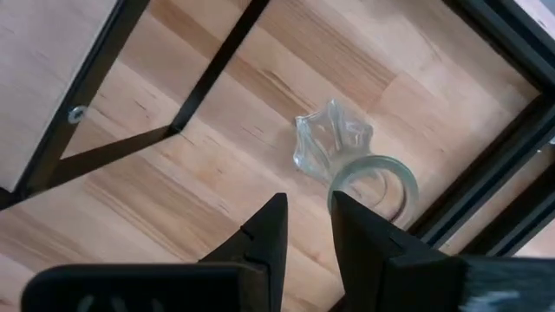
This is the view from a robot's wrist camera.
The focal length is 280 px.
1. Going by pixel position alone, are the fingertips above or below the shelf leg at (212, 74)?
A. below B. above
A
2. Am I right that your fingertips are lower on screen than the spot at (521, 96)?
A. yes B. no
A
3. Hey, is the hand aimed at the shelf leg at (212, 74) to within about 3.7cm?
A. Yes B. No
B
